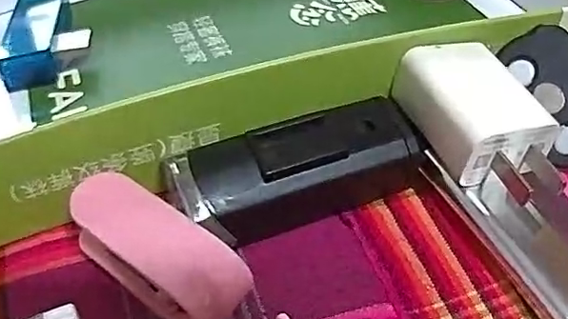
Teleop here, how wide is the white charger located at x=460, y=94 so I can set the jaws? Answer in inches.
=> About 1.8 inches
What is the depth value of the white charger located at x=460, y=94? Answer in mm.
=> About 152 millimetres
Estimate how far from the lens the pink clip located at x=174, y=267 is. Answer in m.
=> About 0.126 metres
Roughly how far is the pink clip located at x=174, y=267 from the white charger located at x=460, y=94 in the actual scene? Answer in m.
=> About 0.087 metres
